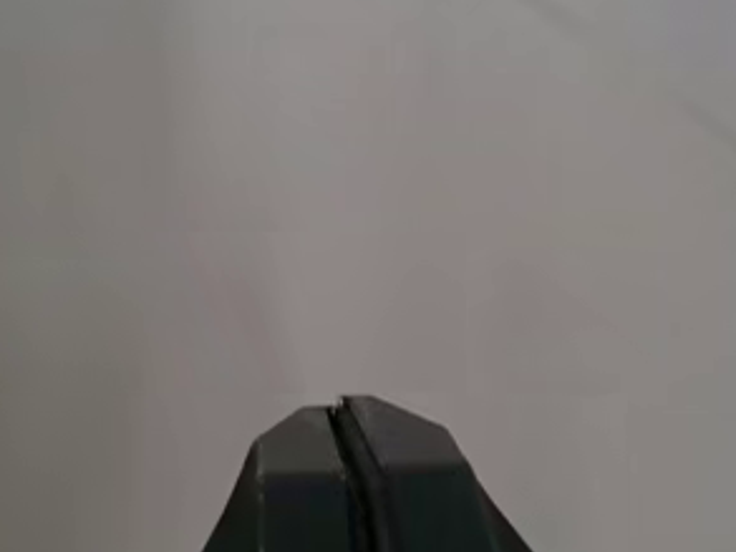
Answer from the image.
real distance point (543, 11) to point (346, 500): 14.8 centimeters
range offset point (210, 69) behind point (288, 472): 10.1 centimeters
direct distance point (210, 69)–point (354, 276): 4.7 centimeters
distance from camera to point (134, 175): 15.8 centimeters
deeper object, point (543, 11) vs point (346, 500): point (543, 11)
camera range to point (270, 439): 8.0 centimeters
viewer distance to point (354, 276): 15.6 centimeters
